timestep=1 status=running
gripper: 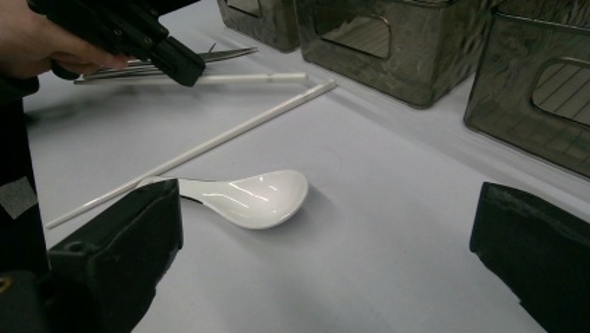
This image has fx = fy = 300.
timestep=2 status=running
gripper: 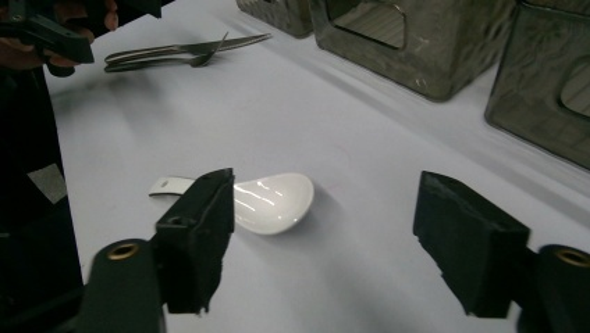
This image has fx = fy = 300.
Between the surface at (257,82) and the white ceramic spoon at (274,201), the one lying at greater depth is the surface at (257,82).
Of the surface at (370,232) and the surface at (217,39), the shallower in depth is the surface at (370,232).
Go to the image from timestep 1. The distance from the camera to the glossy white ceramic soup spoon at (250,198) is 19 cm.
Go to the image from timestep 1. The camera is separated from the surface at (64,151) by 28 cm.
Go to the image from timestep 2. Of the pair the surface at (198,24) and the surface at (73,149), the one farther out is the surface at (198,24).
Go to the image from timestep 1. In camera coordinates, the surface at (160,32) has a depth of 27 cm.
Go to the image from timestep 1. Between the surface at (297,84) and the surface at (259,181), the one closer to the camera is the surface at (259,181).
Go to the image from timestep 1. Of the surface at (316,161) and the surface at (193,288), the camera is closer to the surface at (193,288).
